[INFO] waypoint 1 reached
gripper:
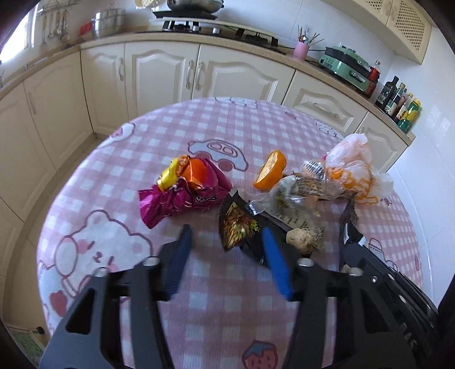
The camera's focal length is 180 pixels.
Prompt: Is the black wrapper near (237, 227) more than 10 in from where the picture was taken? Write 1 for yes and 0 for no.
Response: 0

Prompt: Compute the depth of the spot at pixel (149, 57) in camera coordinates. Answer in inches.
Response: 23.4

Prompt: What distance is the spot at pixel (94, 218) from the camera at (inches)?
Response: 4.4

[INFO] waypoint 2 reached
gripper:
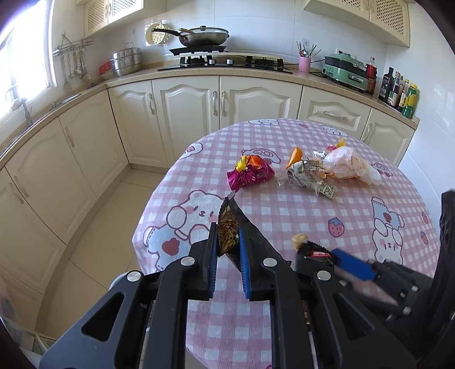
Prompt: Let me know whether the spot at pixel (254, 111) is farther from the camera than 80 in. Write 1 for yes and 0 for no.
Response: 0

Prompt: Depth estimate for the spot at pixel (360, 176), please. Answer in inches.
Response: 8.9

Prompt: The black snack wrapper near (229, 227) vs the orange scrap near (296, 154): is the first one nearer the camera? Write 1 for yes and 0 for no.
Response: 1

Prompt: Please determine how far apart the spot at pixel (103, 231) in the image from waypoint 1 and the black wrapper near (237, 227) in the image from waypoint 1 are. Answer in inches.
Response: 4.1

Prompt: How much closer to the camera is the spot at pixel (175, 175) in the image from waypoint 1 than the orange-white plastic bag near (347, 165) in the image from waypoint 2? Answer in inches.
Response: 3.8

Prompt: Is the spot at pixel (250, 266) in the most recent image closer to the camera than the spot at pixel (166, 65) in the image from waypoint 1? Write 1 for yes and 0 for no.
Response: 1

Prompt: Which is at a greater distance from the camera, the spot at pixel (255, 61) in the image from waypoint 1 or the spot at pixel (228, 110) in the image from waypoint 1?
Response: spot at pixel (255, 61) in the image from waypoint 1

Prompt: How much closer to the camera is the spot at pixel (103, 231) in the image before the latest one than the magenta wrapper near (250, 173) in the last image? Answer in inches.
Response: 5.0

